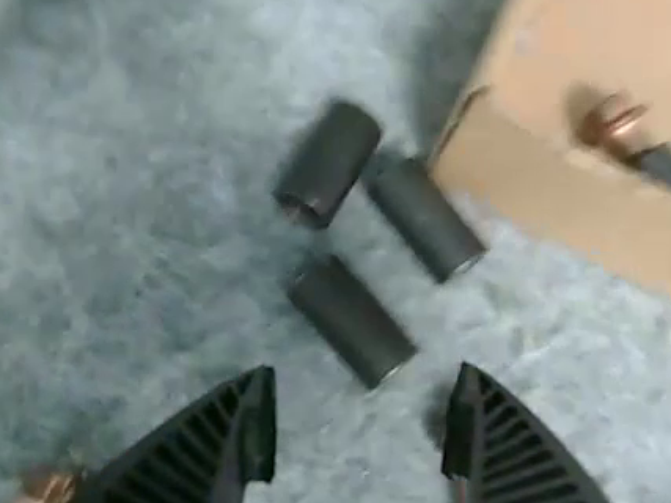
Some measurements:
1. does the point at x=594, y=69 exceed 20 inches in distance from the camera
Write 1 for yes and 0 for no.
0
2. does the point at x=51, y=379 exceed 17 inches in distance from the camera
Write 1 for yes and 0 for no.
0
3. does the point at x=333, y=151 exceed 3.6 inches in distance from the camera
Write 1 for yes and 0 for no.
1
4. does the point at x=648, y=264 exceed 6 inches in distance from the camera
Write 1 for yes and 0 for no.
1
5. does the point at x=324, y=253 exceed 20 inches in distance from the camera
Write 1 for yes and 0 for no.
0
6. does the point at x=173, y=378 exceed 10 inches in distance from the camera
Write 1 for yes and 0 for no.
0
